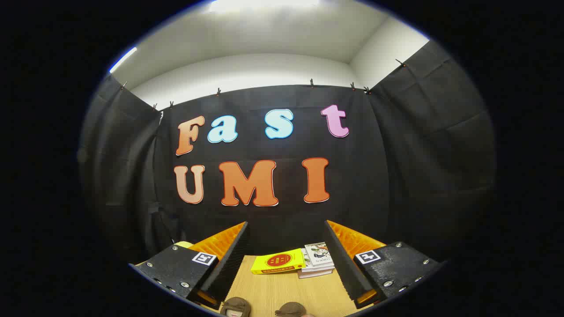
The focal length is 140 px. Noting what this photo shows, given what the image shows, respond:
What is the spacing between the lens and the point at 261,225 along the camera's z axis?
32.44 inches

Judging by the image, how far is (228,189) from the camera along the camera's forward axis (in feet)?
2.864

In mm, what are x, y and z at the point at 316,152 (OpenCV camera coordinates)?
(191, -85, 931)

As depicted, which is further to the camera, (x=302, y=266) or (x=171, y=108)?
(x=171, y=108)

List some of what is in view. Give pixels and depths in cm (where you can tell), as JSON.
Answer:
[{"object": "yellow book", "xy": [277, 261], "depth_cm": 53.5}, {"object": "wooden tabletop", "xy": [282, 290]}]

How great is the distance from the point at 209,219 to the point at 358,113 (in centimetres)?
147.6

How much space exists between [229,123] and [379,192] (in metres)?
1.247

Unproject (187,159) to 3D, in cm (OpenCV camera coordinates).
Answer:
(-75.9, -4.2, 92.3)

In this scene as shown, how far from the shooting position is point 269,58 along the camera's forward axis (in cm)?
132.3

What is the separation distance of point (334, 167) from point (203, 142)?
3.162 ft

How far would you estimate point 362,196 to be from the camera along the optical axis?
88.1 centimetres

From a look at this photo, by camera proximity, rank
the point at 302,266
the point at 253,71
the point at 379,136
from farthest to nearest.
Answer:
the point at 253,71 > the point at 379,136 > the point at 302,266

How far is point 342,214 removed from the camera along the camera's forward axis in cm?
85.3

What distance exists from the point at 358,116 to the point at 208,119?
4.004 feet

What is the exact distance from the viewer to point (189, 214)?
2.786 feet

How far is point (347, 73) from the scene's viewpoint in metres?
1.382

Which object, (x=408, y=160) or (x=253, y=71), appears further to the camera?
(x=253, y=71)

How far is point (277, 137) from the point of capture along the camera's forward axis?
946mm
